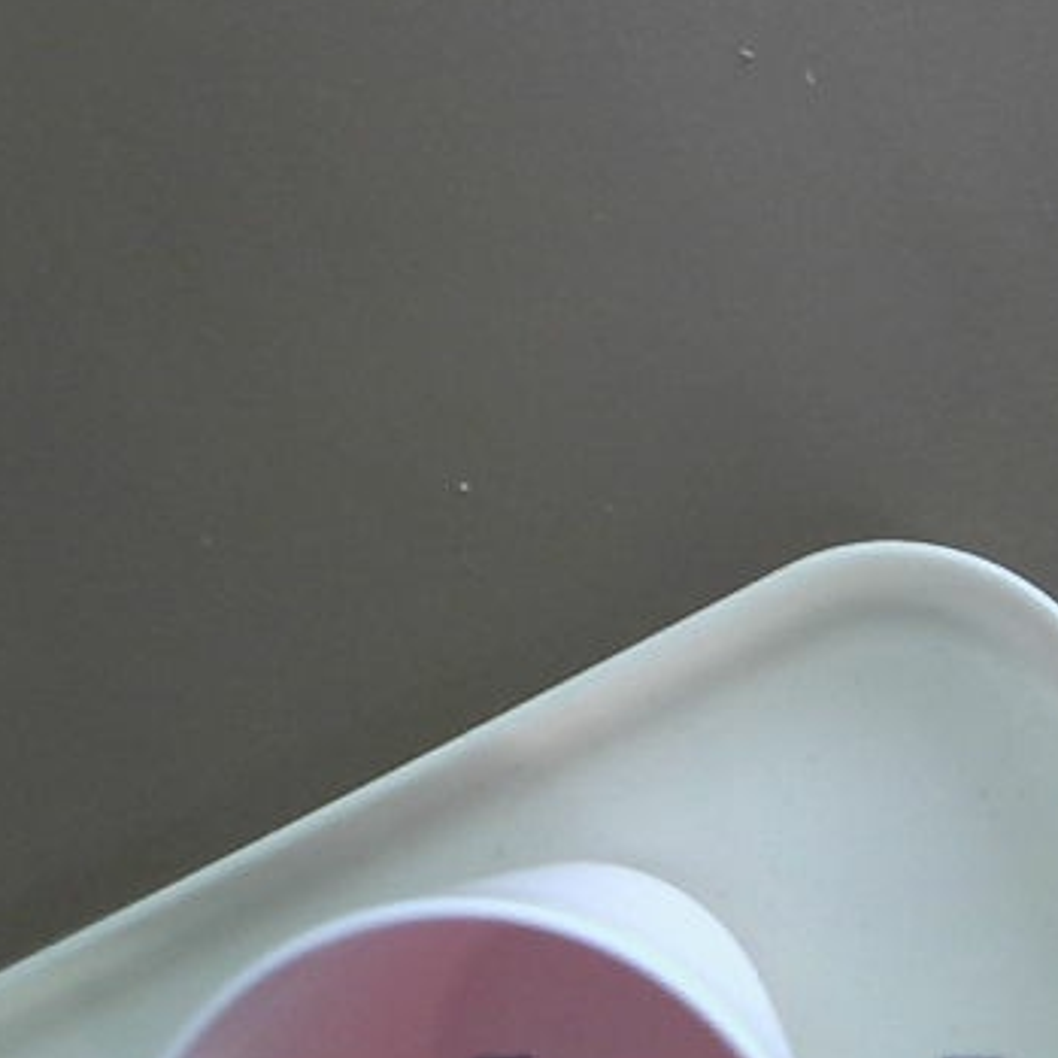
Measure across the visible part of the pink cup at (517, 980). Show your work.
True span ≈ 8.1 cm
Endpoints: (237, 980), (759, 980)
Apparent span = 759 - 237 = 522 px
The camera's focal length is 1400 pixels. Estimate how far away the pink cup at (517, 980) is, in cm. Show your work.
Distance from the camera = focal length × true span / apparent span = 1400 × 8.1 / 522 = 21.7 cm
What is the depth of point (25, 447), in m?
0.244
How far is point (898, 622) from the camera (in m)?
0.215
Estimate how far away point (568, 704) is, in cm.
21.8
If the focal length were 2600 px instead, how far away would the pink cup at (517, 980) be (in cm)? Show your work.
Distance from the camera = focal length × true span / apparent span = 2600 × 8.1 / 522 = 40.3 cm
